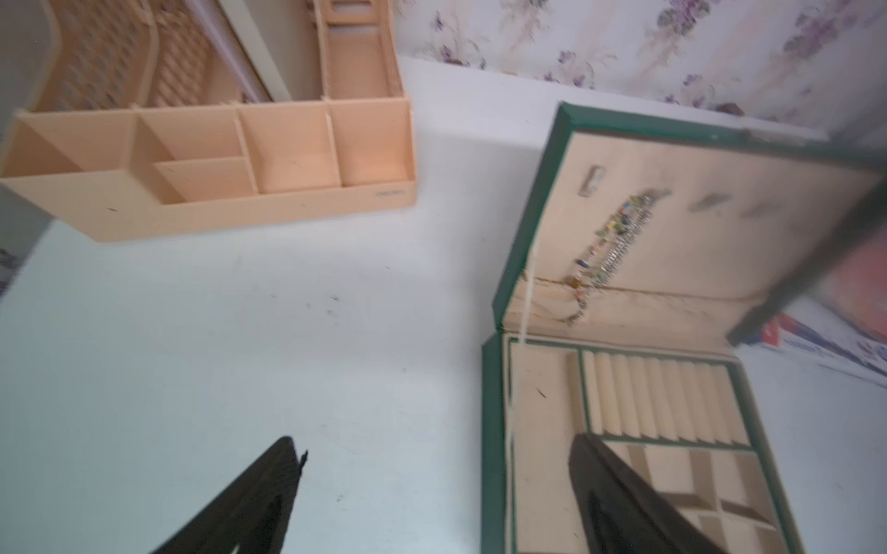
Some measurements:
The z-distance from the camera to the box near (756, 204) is 8.5 inches.
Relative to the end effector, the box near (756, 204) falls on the right.
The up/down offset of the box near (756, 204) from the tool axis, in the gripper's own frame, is 1.2 inches up.
